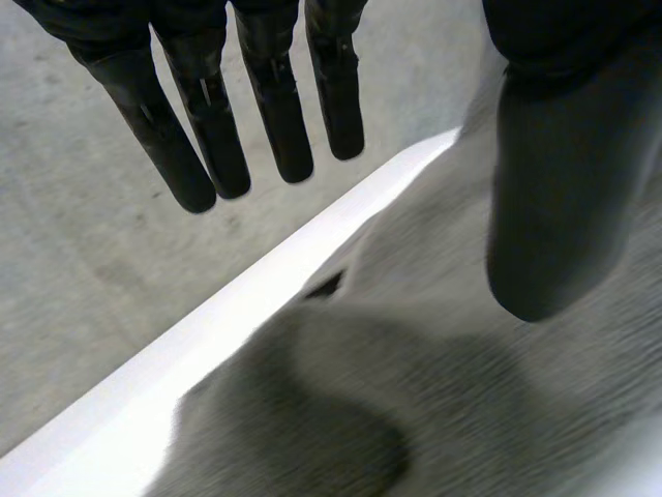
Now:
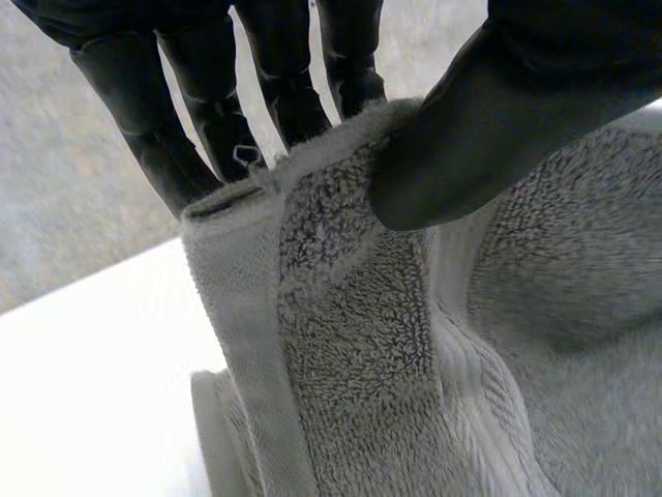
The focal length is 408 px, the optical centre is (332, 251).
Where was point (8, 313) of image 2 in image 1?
out of view
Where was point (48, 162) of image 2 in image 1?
out of view
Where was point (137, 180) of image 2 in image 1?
out of view
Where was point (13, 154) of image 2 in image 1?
out of view
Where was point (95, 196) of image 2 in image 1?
out of view
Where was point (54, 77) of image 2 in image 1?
out of view
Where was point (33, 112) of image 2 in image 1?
out of view
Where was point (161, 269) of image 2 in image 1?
out of view
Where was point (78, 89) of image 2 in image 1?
out of view
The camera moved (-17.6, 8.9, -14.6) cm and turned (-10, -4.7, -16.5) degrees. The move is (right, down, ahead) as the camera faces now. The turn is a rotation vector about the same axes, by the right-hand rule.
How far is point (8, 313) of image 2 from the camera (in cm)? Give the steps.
Same point in image 1: out of view, so can't triangulate
Depth ≈ 54.3 cm
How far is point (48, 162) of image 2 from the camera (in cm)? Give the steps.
Same point in image 1: out of view, so can't triangulate
Depth ≈ 53.3 cm
